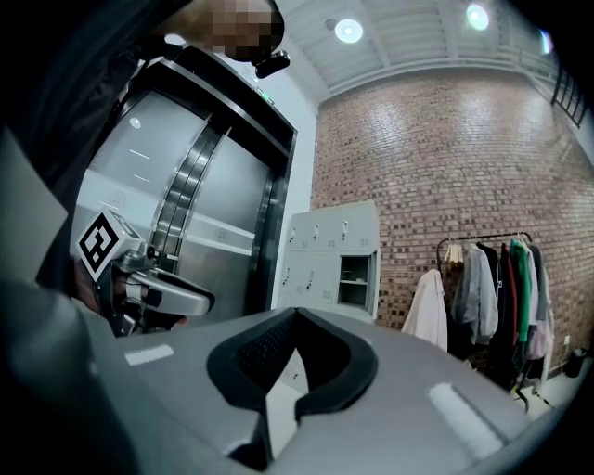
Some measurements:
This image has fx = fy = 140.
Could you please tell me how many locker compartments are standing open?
One locker compartment is standing open.

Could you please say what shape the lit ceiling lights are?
Round

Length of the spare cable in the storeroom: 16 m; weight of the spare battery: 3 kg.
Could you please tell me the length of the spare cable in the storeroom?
16 m

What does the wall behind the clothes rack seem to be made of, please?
Brick

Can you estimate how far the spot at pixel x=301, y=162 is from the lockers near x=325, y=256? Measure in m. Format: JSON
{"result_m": 1.54}

